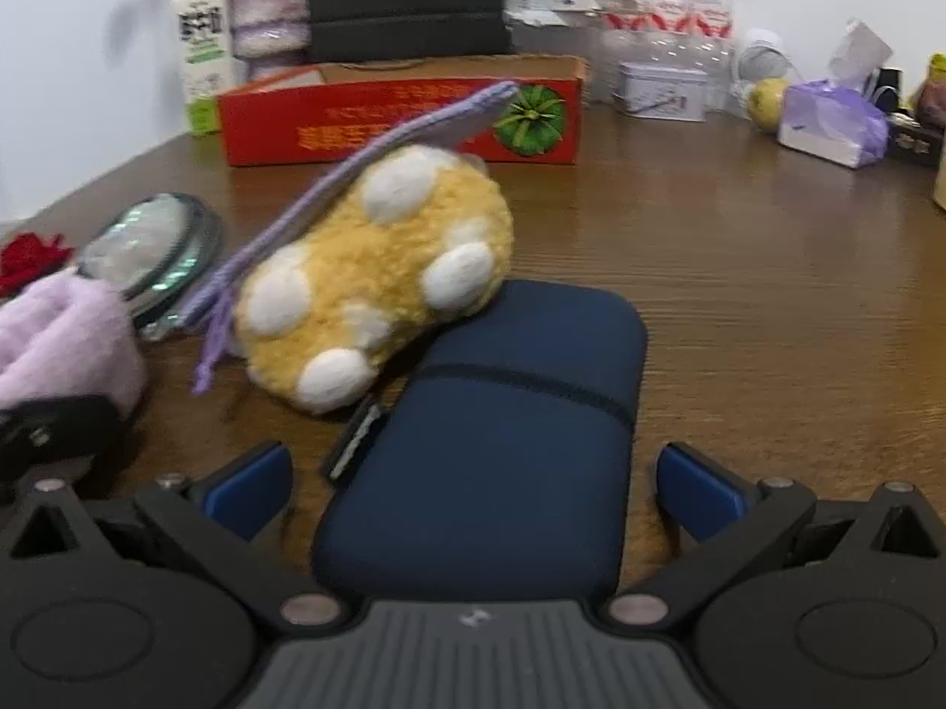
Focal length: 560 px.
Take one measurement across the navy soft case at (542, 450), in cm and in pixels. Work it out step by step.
Physical span: about 6.1 cm
Endpoints: (381, 431), (630, 461)
Apparent span = sqrt((630 - 381)^2 + (461 - 431)^2) = 251 px
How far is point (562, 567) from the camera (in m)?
0.099
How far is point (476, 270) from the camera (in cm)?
16.8
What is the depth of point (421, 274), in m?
0.168
